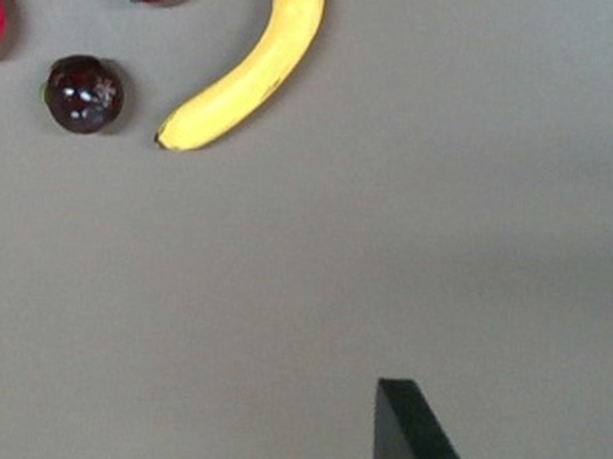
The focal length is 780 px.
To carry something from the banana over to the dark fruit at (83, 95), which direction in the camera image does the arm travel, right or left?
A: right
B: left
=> B: left
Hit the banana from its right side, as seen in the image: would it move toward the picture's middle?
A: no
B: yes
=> A: no
